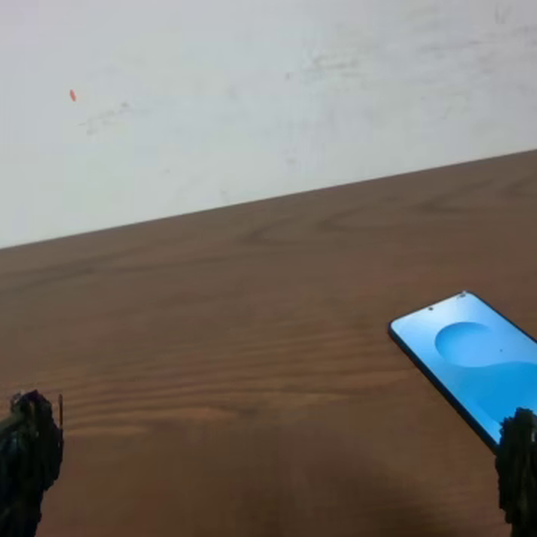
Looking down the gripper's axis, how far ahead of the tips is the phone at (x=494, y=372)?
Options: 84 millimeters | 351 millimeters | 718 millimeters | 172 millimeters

172 millimeters

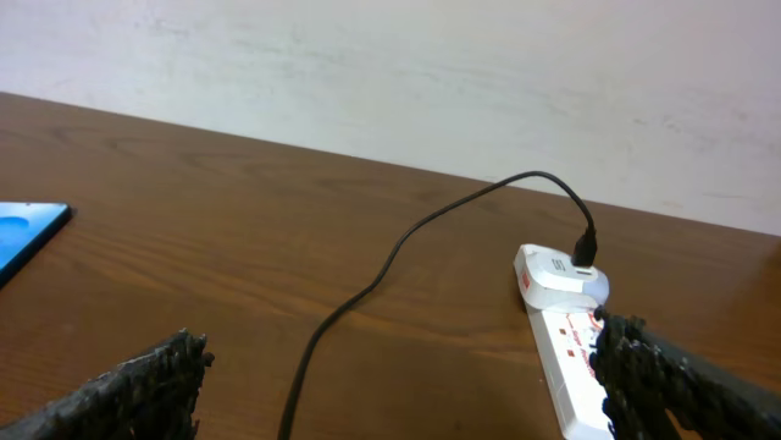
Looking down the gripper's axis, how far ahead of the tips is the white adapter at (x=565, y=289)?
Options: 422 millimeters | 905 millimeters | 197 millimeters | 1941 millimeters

197 millimeters

